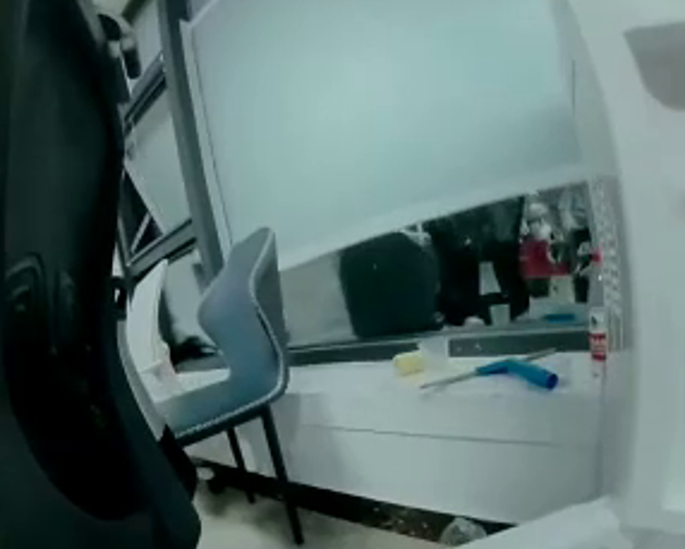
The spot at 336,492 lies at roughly 84.5 centimeters from the camera.
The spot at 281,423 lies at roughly 95.1 centimeters from the camera.
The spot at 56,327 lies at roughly 28.8 centimeters from the camera.
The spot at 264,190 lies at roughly 141.4 centimeters from the camera.
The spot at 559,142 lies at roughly 82.9 centimeters from the camera.
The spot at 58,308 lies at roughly 29.7 centimeters from the camera.
